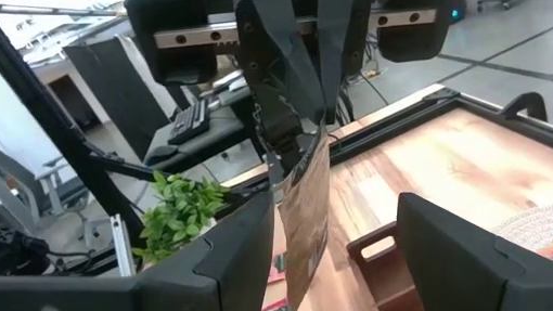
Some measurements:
Q1. Point (528, 186) or point (16, 175), which one's closer?
A1. point (528, 186)

Q2. Estimate depth: point (156, 78). Give it in centimetres. Just the number.
A2. 22.2

Q3. Between point (528, 186) and point (437, 130), what's the distance in centimetres? Just the number.
A3. 24.3

